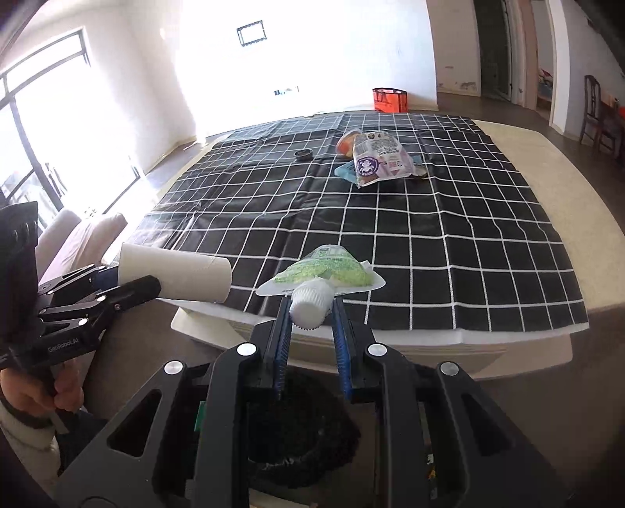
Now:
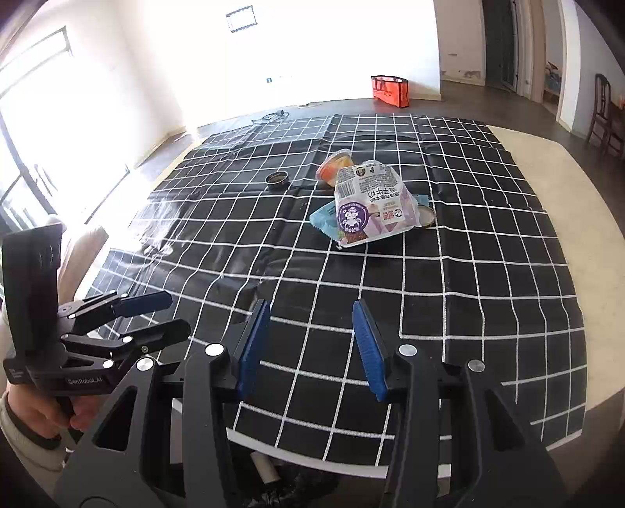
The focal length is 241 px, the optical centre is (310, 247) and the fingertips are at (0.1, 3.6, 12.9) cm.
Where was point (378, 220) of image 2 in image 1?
[385, 166]
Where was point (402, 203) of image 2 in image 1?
[401, 158]
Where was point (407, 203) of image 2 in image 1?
[405, 158]
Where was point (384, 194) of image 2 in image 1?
[389, 151]
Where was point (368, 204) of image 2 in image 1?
[378, 157]
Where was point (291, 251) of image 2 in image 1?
[321, 194]
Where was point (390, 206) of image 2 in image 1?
[394, 159]
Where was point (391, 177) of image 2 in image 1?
[393, 141]
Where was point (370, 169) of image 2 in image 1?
[378, 135]
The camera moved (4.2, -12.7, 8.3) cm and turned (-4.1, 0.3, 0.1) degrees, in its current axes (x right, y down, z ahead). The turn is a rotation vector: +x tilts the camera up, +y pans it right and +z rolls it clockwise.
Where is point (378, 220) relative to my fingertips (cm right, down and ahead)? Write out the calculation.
Match in image 1: (385, 166)
Lens distortion: too large to triangulate
Estimated depth ≈ 27.5 cm
Right of the camera ≈ 8.0 cm
Down from the camera ≈ -3.2 cm
From the fingertips = (right, down, depth) − fingertips = (8.0, -3.2, 27.5) − (0.1, 3.6, 12.9) = (7.9, -6.8, 14.6) cm
Between the fingers? no
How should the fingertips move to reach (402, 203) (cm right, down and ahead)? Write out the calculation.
Match in image 1: (401, 158)
Lens distortion: too large to triangulate
Estimated depth ≈ 27.9 cm
Right of the camera ≈ 11.3 cm
Down from the camera ≈ -5.3 cm
From the fingertips = (right, down, depth) − fingertips = (11.3, -5.3, 27.9) − (0.1, 3.6, 12.9) = (11.2, -8.9, 15.0) cm
Between the fingers? no
